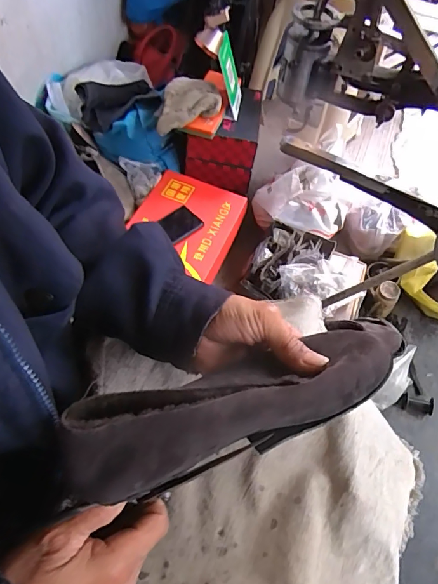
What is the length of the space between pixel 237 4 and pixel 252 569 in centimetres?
104.3

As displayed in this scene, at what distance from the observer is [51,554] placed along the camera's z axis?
259mm

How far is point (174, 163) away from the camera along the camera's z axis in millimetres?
943

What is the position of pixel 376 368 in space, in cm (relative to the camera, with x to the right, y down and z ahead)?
(11.0, 5.4, 29.0)

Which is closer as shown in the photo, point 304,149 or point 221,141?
point 304,149

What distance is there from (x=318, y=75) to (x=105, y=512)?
1.633 feet

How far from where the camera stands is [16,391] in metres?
0.24

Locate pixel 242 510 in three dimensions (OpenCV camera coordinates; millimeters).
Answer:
(23, 212, 399)

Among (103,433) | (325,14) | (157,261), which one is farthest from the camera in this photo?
(325,14)

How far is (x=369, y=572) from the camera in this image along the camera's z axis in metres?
0.39

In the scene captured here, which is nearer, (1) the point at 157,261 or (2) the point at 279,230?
(1) the point at 157,261

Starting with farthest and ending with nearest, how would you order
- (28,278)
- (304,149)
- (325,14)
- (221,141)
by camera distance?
(221,141), (304,149), (325,14), (28,278)

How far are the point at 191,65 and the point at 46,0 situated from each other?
38.8 cm

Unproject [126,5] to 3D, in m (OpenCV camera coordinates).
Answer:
(-0.223, -0.686, 0.988)

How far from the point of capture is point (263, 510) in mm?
400

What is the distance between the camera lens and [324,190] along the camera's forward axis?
0.90 metres

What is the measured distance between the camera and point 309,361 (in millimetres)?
313

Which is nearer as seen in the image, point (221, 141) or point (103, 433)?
point (103, 433)

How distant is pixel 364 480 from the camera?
0.41m

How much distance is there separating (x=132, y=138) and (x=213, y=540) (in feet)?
2.49

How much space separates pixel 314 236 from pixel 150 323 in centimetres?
63.1

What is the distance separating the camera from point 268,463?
41.2 centimetres

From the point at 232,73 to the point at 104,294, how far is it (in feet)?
2.24
